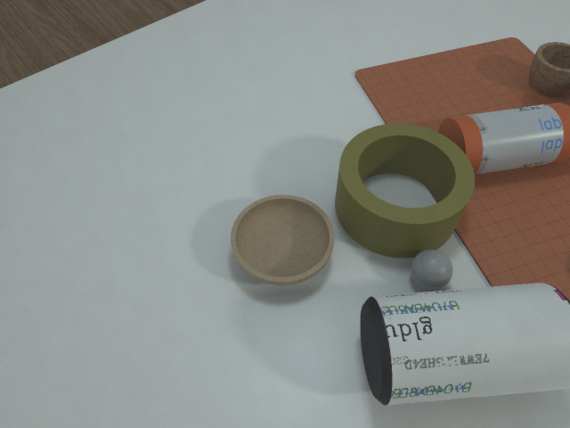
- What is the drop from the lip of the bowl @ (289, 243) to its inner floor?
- 0.020 m.
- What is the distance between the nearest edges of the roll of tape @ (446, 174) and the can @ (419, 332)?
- 0.050 m.
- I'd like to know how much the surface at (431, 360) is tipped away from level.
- 34°.
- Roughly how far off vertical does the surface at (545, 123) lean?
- 69°.
